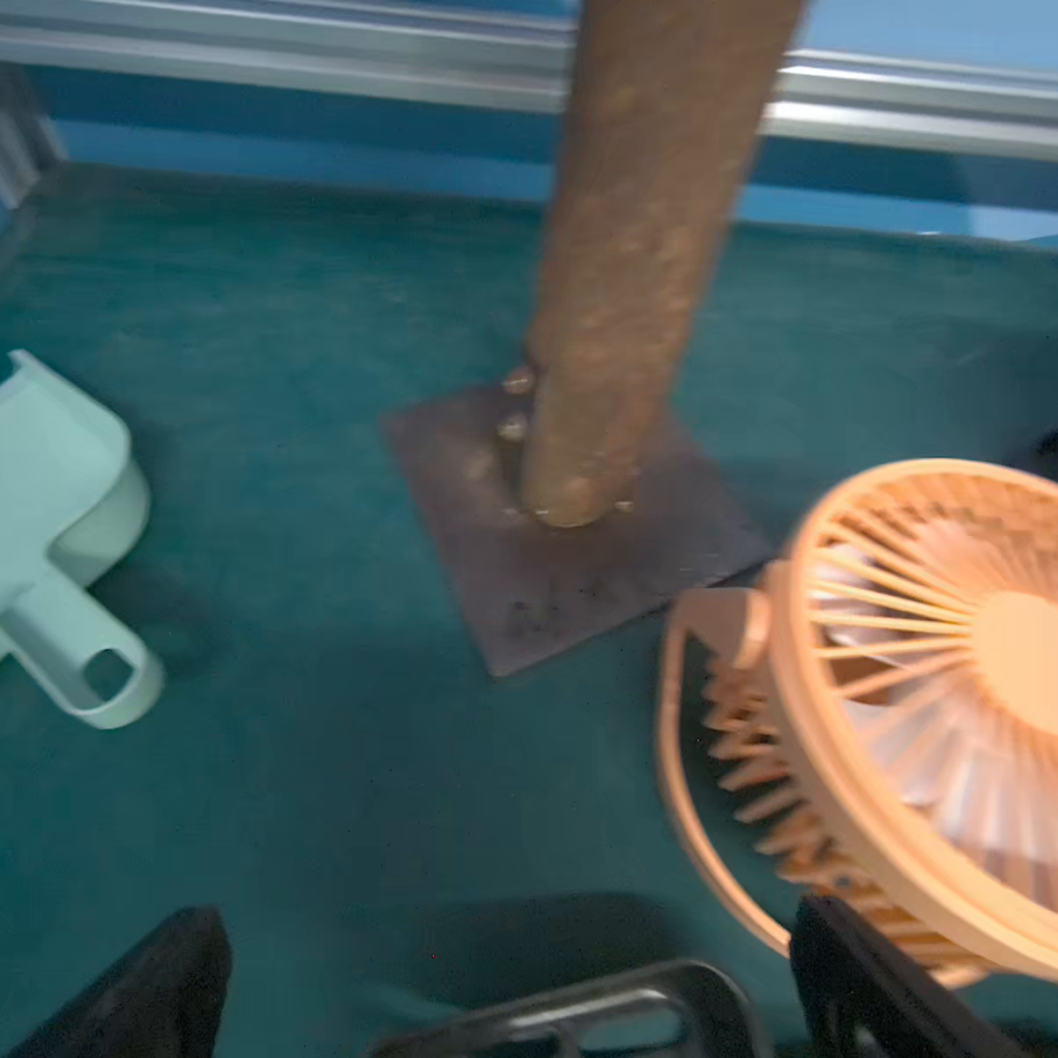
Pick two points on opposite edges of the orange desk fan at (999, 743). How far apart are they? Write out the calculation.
Physical size ~ 13.1 cm
Edges: (990, 970), (1010, 470)
Apparent size = sqrt((1010 - 990)**2 + (970 - 470)**2) = 500 px
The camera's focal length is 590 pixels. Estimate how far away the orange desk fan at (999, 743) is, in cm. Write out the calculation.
Depth = focal length * physical size / apparent size = 590 * 13.1 / 500 = 15.5 cm
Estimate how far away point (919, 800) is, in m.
0.14
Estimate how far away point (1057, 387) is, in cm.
35.1
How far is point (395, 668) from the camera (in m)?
0.24
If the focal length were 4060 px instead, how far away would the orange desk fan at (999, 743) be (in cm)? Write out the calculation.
Depth = focal length * physical size / apparent size = 4060 * 13.1 / 500 = 106.4 cm
